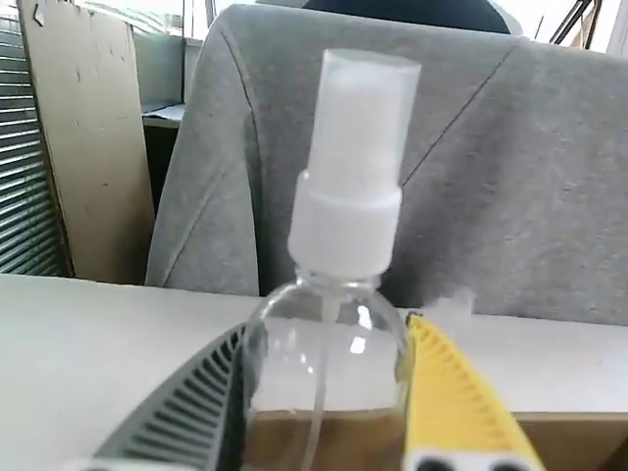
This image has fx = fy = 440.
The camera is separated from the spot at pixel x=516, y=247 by 13 in.
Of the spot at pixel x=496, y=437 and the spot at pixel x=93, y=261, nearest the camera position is the spot at pixel x=496, y=437.
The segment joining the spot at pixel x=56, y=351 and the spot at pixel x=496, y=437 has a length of 11 in.
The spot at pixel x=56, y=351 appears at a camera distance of 11 in.
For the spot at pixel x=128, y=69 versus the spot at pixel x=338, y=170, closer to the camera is the spot at pixel x=338, y=170.
